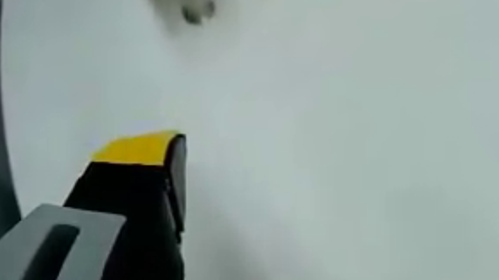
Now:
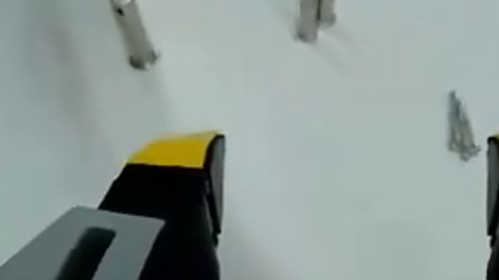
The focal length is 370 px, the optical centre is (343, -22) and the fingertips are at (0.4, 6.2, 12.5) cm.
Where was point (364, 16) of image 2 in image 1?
out of view
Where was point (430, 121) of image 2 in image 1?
out of view
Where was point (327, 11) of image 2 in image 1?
out of view
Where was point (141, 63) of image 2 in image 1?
[197, 17]
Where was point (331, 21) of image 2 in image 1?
out of view
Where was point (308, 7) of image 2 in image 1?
out of view
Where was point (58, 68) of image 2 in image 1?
[106, 30]
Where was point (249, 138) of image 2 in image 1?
[315, 81]
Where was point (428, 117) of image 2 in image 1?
[498, 43]
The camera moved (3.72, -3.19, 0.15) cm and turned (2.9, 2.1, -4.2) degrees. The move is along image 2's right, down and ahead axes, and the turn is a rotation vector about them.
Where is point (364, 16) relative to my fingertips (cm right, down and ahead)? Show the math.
Match in image 1: out of view, so can't triangulate
Estimated depth ≈ 33.0 cm
Right of the camera = (x - centre x) × depth / focal length = (364 - 343) × 33.0 / 370 = 1.9 cm
Down from the camera = (y - centre y) × depth / focal length = (16 - (-22)) × 33.0 / 370 = 3.4 cm
Offset = (right, down, depth) - fingertips = (1.9, 3.4, 33.0) - (0.4, 6.2, 12.5) = (1.5, -2.8, 20.5) cm
Between the fingers? no
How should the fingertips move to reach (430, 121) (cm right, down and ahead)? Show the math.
Match in image 1: out of view, so can't triangulate
Estimated depth ≈ 24.4 cm
Right of the camera ≈ 6.2 cm
Down from the camera ≈ 10.2 cm
Offset = (right, down, depth) - fingertips = (6.2, 10.2, 24.4) - (0.4, 6.2, 12.5) = (5.8, 4.0, 11.9) cm
Between the fingers? no
